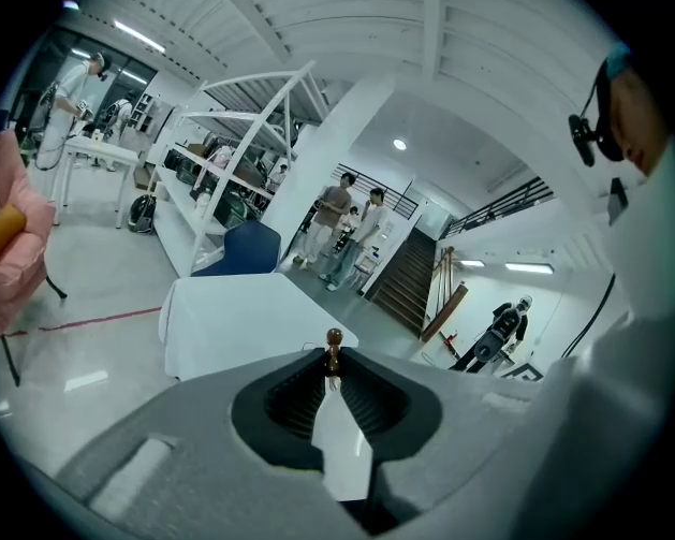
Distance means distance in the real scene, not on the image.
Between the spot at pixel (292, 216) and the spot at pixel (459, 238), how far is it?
Straight line: 13.5 ft.
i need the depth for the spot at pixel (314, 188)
I'd say 4.2 ft.
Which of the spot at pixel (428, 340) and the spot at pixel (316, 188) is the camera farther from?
The spot at pixel (428, 340) is farther.
